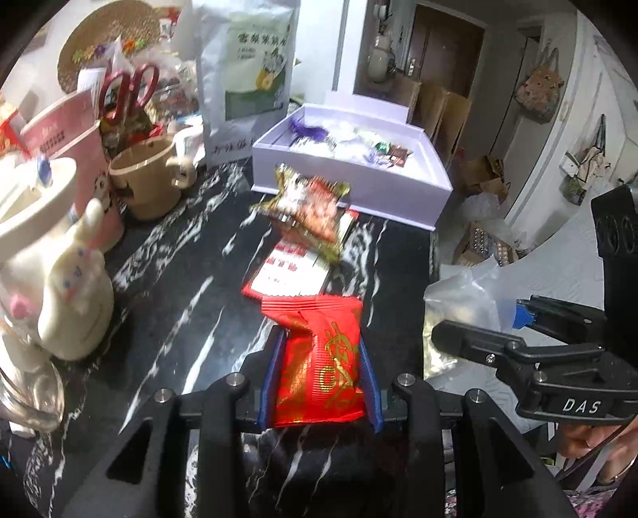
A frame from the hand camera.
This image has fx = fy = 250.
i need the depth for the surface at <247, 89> 25.7 centimeters
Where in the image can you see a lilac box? <354, 194>
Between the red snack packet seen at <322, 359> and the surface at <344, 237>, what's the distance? 15.7 centimeters
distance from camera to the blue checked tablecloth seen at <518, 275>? I can't tell, because I don't see any blue checked tablecloth.
